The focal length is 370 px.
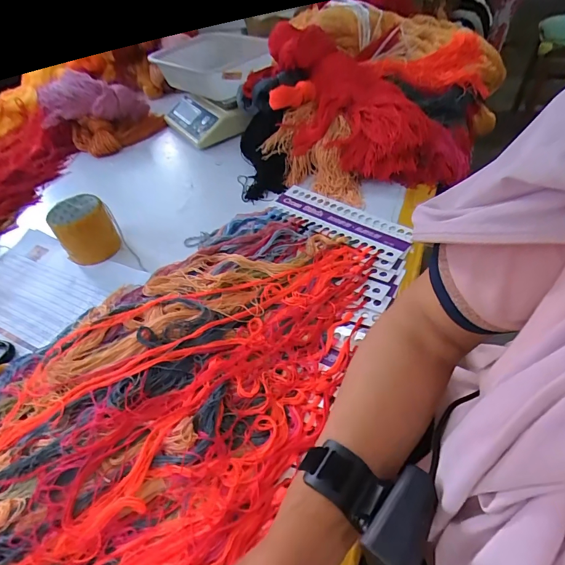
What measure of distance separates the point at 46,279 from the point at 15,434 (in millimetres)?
285

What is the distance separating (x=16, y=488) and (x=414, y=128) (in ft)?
2.27

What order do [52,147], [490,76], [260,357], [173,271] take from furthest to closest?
[52,147] → [490,76] → [173,271] → [260,357]

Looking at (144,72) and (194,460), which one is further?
(144,72)

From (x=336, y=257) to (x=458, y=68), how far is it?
57.0 centimetres

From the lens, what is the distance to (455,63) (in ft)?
2.58

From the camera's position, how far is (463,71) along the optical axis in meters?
0.77

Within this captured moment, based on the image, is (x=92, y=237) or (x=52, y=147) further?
(x=52, y=147)

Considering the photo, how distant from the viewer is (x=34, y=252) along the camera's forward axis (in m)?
0.66

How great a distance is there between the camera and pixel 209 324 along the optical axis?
0.44 m

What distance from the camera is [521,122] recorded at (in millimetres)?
2201

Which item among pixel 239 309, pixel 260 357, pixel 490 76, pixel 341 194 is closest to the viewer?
pixel 260 357

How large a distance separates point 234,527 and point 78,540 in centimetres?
12.8

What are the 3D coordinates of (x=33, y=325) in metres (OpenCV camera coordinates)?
(-0.358, 0.061, 0.537)

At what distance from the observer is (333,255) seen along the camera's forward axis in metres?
0.52

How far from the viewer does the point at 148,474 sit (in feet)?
1.15

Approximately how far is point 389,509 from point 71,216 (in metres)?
0.62

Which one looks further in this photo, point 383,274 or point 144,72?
point 144,72

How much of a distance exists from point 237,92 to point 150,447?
0.74 meters

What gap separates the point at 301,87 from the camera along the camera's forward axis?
2.301 ft

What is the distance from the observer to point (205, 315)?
45.2cm

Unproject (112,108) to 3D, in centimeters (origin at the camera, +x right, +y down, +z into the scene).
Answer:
(-43.0, -44.1, 94.7)

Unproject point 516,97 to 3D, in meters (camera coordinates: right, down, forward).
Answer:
(1.345, -1.062, 2.145)
